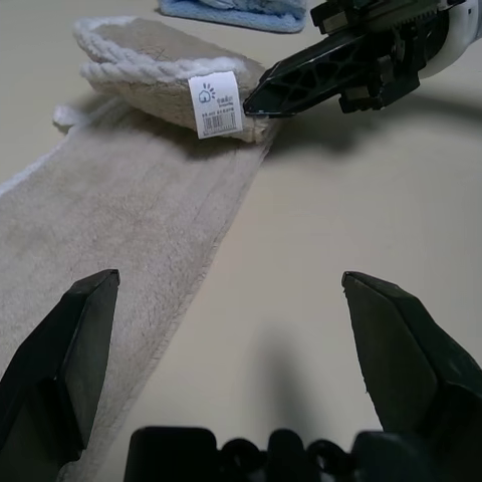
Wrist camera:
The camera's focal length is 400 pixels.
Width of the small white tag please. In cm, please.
2.8 cm.
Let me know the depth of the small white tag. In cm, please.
23.4 cm.
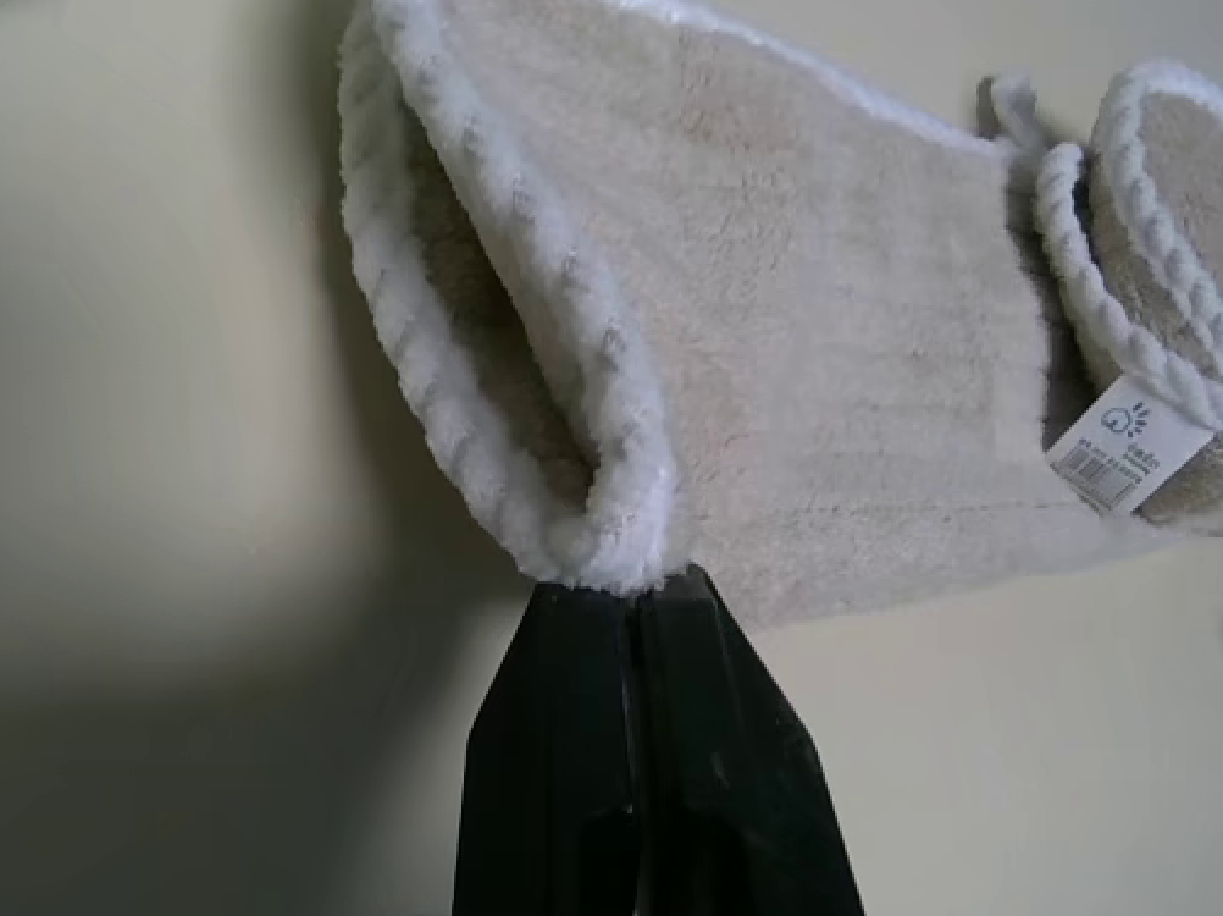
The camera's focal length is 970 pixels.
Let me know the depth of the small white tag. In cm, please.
25.7 cm.
